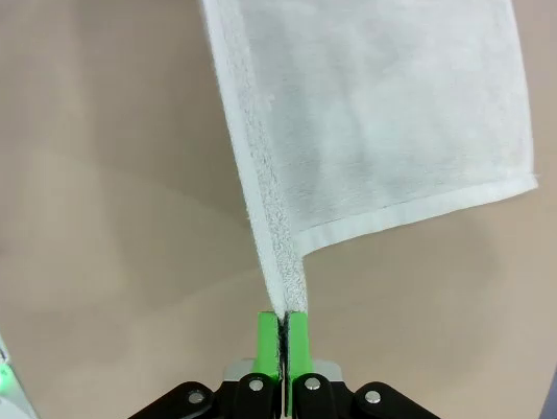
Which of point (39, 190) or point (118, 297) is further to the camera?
point (118, 297)

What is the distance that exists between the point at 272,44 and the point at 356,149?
0.308 ft

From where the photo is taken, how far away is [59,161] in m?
0.234

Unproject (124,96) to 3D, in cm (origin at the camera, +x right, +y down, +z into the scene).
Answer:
(-10.3, -7.6, 23.2)

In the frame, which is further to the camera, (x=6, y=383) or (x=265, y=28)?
(x=6, y=383)

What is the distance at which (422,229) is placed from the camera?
0.937ft

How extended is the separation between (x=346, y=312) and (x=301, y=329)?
0.586ft

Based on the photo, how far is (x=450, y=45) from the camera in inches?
10.00

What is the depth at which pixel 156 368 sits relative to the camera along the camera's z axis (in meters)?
0.280

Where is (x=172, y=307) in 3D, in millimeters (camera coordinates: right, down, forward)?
(-80, 73, 270)

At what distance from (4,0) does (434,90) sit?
1.102ft

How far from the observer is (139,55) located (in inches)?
8.95

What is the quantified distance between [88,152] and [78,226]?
54mm

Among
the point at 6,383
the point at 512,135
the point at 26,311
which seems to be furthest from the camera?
the point at 6,383

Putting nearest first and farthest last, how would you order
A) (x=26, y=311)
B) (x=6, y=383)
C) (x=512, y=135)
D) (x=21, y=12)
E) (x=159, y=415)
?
(x=159, y=415), (x=21, y=12), (x=26, y=311), (x=512, y=135), (x=6, y=383)

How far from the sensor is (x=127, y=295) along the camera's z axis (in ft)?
0.863

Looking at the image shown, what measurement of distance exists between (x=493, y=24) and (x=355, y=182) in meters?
0.186

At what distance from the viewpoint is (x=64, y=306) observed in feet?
0.845

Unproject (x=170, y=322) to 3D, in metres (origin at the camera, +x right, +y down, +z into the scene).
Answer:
(-0.083, 0.086, 0.273)

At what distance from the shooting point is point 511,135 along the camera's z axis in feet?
0.915

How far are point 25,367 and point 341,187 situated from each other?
31.3 centimetres

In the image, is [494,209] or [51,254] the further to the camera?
[494,209]

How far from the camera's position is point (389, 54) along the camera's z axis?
0.821 ft
